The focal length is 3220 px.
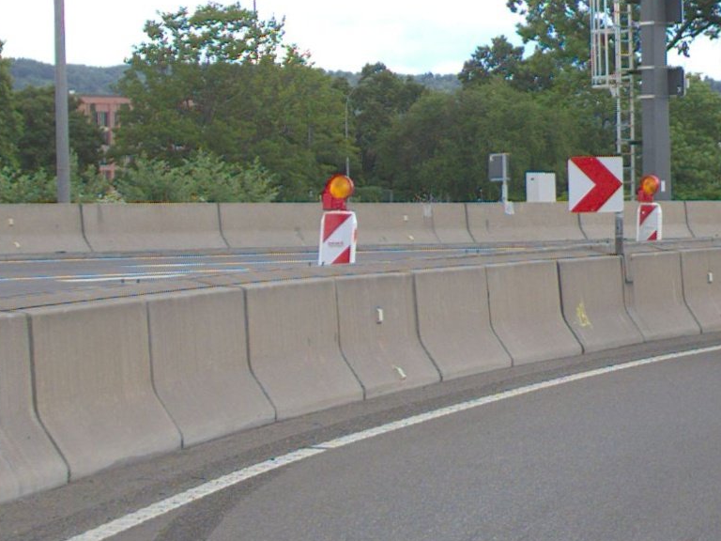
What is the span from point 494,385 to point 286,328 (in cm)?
385

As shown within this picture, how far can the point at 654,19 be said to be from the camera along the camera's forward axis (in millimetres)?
78364

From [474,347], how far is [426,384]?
1.57 metres

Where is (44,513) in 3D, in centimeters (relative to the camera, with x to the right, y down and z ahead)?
(-141, 107, 1445)

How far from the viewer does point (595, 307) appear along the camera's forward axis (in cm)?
2733

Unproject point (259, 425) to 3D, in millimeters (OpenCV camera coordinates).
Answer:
(-580, 883, 18592)

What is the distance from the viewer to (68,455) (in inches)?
603

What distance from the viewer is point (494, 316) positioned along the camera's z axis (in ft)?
80.7

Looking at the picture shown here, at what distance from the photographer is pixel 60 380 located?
1566cm

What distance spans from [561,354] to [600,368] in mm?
651

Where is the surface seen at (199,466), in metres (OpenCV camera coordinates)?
(-0.83, 1.01, 16.74)

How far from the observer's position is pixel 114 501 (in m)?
15.0

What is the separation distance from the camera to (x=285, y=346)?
19.7 m

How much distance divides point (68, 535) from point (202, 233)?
3723 cm

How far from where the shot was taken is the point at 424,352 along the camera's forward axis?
22.7 meters

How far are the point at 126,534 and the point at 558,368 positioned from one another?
38.1 ft

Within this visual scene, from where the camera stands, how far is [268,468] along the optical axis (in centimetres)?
1674

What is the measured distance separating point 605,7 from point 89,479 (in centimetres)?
6423
